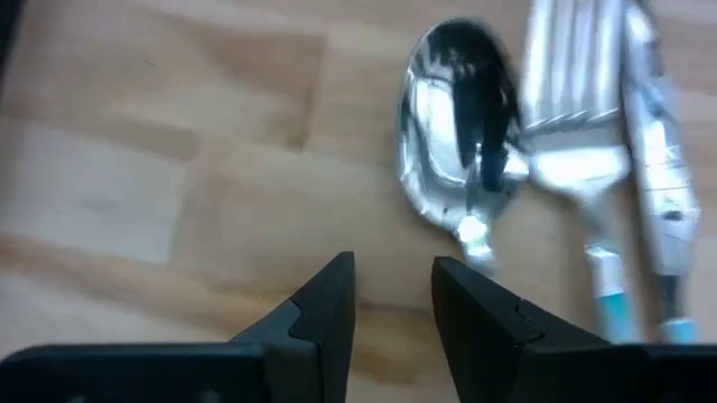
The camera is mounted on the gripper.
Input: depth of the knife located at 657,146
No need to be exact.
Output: 11 centimeters
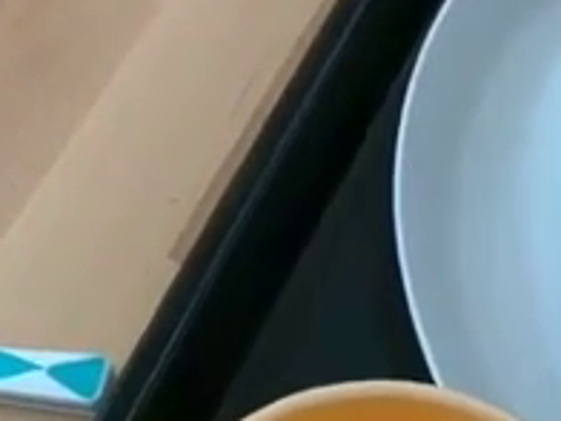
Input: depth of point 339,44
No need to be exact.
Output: 27 centimeters
